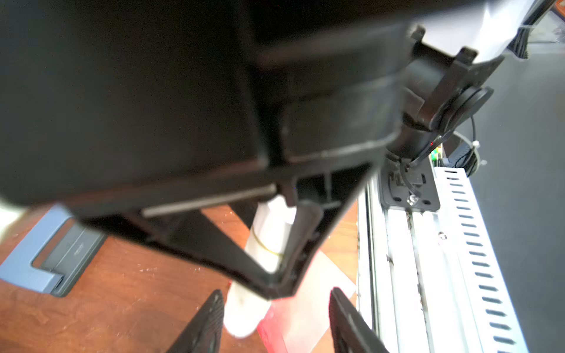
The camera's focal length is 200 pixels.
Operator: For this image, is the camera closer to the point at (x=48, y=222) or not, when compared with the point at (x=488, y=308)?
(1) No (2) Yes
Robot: (1) No
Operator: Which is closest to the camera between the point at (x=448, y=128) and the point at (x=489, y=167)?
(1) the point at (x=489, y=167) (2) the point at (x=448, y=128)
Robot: (2) the point at (x=448, y=128)
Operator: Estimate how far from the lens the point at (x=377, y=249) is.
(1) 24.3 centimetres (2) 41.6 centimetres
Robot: (1) 24.3 centimetres
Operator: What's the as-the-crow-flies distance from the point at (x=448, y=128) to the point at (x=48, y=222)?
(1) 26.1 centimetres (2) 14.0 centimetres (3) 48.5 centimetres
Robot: (3) 48.5 centimetres
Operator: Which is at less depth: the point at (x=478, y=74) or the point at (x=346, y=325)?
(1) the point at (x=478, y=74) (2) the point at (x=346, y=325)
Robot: (2) the point at (x=346, y=325)
